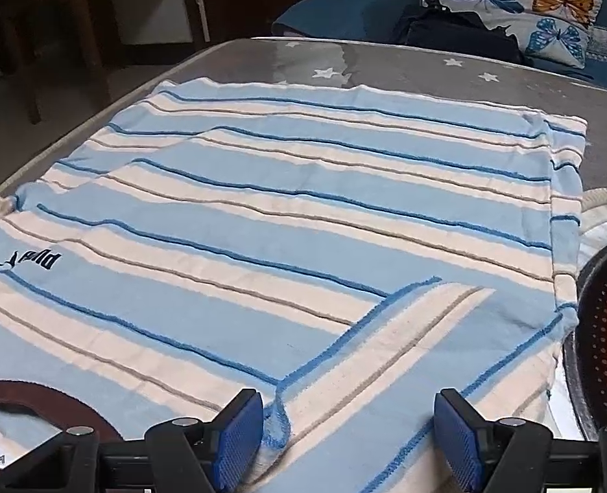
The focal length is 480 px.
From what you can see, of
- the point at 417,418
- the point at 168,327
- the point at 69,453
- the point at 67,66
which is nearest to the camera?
the point at 69,453

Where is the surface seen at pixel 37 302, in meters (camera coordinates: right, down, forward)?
(-0.162, 0.031, 0.261)

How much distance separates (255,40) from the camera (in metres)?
0.61

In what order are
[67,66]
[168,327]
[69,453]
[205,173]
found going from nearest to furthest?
[69,453]
[168,327]
[205,173]
[67,66]

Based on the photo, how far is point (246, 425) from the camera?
0.12 meters

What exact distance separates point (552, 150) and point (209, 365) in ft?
0.91

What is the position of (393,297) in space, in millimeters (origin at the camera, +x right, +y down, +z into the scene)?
(43, 25, 232)

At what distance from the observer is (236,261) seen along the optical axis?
26.6cm

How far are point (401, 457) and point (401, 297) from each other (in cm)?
8.5

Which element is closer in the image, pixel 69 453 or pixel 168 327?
pixel 69 453

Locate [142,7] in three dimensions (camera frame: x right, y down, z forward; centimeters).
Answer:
(-98.2, -142.8, 253.7)

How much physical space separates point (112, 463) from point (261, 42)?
60.7 cm

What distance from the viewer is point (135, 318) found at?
24.1 centimetres

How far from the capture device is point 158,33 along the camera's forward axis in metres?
2.61

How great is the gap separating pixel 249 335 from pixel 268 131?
7.87 inches

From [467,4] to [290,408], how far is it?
1615 millimetres

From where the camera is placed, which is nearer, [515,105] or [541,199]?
[541,199]

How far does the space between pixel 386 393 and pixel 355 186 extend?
15.3 cm

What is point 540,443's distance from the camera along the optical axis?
8.1 centimetres

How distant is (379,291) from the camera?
236 mm

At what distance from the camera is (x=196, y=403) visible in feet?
0.65

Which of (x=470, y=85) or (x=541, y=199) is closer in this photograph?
(x=541, y=199)

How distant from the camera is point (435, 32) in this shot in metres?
1.21
